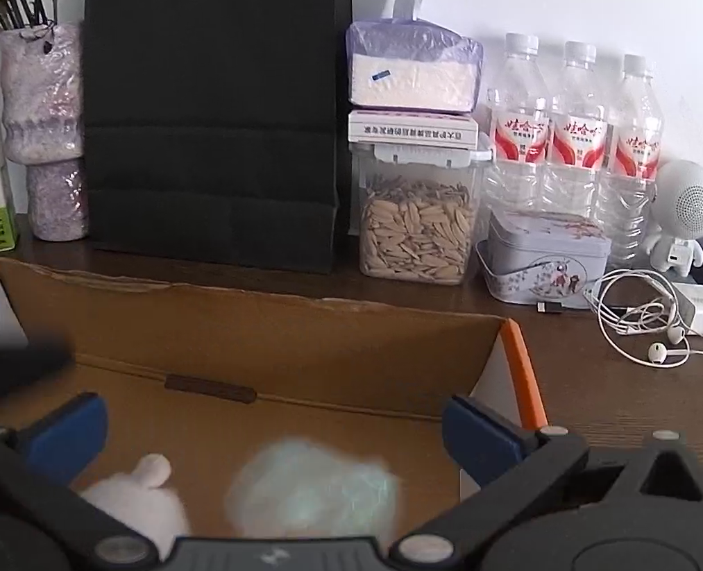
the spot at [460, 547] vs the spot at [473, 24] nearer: The spot at [460, 547].
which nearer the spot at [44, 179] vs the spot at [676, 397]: The spot at [676, 397].
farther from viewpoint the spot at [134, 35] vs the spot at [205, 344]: The spot at [134, 35].
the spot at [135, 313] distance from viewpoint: 0.286 m.
